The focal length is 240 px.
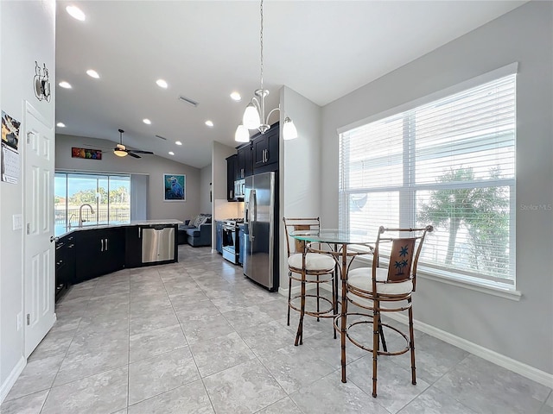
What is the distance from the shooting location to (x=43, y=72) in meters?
2.19

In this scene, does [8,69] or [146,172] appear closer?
[8,69]

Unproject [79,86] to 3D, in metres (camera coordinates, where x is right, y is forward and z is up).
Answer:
(-3.58, 4.30, 2.19)

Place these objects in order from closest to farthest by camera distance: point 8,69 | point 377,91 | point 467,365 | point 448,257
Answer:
point 8,69, point 467,365, point 448,257, point 377,91

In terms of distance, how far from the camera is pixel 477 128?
2111 mm

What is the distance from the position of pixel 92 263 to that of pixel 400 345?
189 inches

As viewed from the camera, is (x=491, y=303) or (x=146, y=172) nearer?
(x=491, y=303)

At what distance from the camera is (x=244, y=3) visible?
7.25 ft

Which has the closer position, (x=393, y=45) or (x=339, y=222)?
(x=393, y=45)

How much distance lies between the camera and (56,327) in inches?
98.8

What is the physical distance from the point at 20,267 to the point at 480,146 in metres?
3.91

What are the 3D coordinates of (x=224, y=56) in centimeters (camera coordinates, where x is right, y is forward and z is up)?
(-65, 294, 187)

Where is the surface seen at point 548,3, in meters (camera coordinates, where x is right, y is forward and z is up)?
(1.95, 1.71, 1.47)

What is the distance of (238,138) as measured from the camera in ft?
7.34

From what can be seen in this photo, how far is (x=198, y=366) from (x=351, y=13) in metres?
3.30

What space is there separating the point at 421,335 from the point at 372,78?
2941mm

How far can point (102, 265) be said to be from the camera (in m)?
4.32

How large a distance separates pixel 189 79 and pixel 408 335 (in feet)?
14.2

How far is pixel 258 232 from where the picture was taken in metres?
3.83

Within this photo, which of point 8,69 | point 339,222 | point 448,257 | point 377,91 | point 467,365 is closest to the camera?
point 8,69

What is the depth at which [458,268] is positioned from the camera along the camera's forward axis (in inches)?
87.2

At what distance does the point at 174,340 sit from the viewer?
2281mm

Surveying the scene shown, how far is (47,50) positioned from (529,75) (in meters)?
4.17
